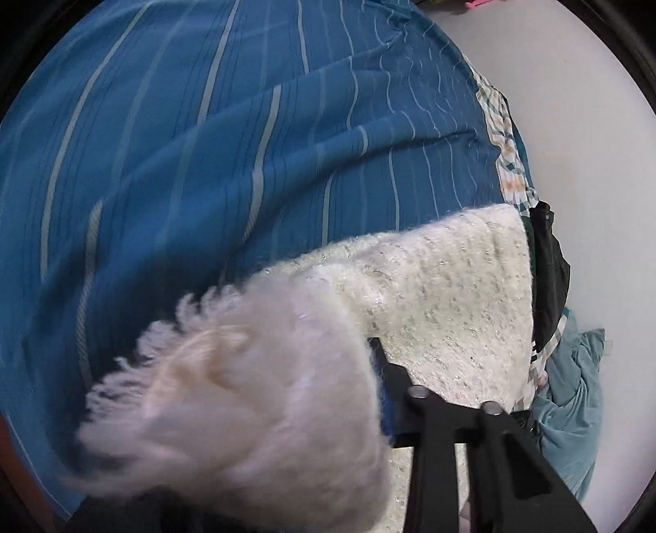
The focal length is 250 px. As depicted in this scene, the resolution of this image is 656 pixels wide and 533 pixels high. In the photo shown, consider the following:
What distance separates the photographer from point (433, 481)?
0.041 m

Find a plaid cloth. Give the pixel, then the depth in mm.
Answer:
(508,164), 514 mm

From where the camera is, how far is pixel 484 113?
0.425 m

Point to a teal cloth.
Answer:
(574,389)

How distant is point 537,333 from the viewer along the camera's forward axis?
1.258ft

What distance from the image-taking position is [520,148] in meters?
0.736

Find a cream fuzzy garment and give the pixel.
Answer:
(451, 294)

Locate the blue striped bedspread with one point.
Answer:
(184, 164)
